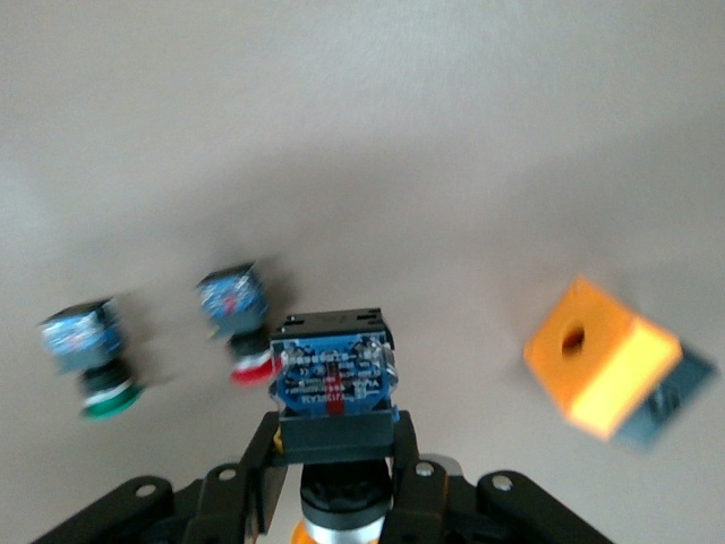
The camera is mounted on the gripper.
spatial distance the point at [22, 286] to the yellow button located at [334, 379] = 28.9 centimeters
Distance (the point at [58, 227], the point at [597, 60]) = 36.4 centimeters
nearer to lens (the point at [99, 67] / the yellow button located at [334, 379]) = the yellow button located at [334, 379]
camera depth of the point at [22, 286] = 30.6 centimeters
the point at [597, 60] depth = 26.7 centimeters
